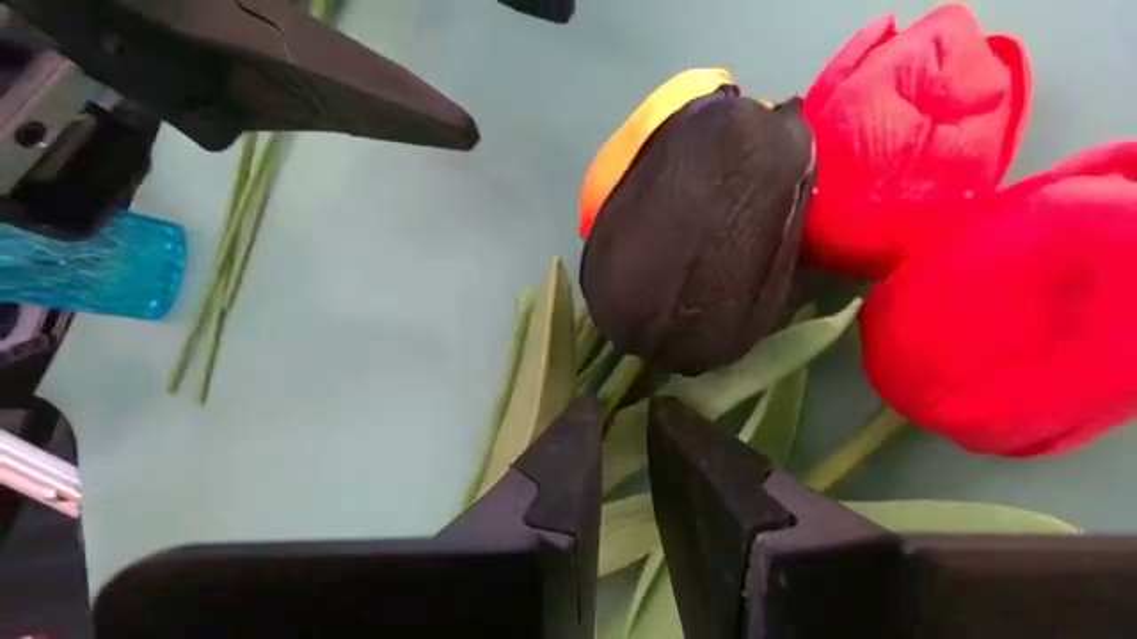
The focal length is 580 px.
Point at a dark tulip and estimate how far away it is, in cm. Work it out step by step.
Pixel: (688, 263)
Edges: (665, 368), (727, 85)
Span in pixels = √((727 - 665)² + (368 - 85)²) = 290 px
True span ≈ 4.5 cm
Distance = focal length · true span / span in pixels = 580 · 4.5 / 290 = 9.0 cm
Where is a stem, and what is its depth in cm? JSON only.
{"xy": [885, 425], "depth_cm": 10.2}
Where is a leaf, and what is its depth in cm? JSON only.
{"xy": [713, 391], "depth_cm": 11.4}
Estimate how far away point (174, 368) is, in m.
0.313
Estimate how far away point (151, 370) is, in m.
0.336
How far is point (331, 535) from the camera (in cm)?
20.5
